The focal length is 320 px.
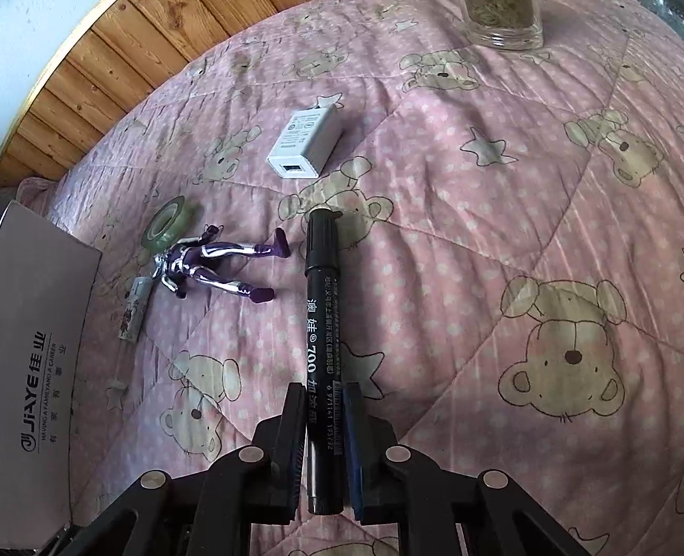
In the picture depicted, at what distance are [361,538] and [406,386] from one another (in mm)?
64

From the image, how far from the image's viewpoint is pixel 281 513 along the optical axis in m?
0.059

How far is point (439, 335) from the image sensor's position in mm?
118

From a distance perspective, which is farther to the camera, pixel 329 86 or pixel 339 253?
pixel 329 86

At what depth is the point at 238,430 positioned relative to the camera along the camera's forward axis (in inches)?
5.16

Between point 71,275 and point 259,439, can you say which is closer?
point 259,439

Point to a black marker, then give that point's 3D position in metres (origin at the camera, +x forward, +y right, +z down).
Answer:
(321, 332), at (0.125, -0.008, 0.021)

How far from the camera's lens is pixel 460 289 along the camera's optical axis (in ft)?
0.402

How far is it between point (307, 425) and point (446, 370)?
5.5 cm

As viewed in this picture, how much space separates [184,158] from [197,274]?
0.518ft

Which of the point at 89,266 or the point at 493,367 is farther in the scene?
the point at 89,266

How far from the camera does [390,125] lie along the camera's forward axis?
17.5 centimetres

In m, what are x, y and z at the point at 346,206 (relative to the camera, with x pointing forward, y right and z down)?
(0.161, 0.002, -0.036)

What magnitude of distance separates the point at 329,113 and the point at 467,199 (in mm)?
97

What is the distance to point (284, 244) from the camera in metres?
0.157

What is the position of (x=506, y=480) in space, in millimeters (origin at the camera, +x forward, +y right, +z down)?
(61, 43, 50)

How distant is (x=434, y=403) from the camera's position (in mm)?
108

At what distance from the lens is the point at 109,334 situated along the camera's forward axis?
0.200 meters
